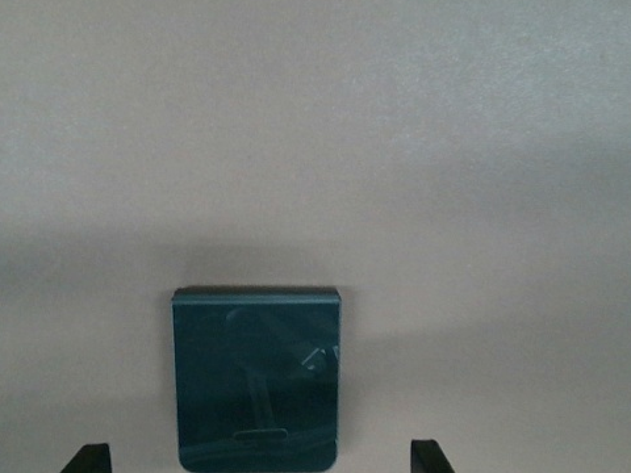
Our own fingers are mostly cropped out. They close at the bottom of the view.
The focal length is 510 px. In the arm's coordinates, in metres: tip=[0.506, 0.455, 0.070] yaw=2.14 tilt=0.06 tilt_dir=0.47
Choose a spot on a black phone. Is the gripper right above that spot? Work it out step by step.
Black phone: at (255, 380)
Spot straight below the gripper: (268, 386)
Error right in the picture ≈ -0.006 m
Error up in the picture ≈ 0.004 m
Picture right, in the arm's axes = (cos(yaw), sin(yaw)) = (cos(2.14), sin(2.14)) = (-0.539, 0.842)
Picture up, in the arm's axes = (-sin(yaw), cos(yaw)) = (-0.842, -0.539)
Move = error right × picture right + error up × picture up = -0.006 × (-0.539, 0.842) + 0.004 × (-0.842, -0.539) = (0.000, -0.007) m
Goal = tip + move = (0.506, 0.455) + (0.000, -0.007) = (0.506, 0.448) m
Length of the move = √(0.000² + (-0.007)²) = 0.007 m
Lined up (within 0.02 m)? 0.007 < 0.02, so yes
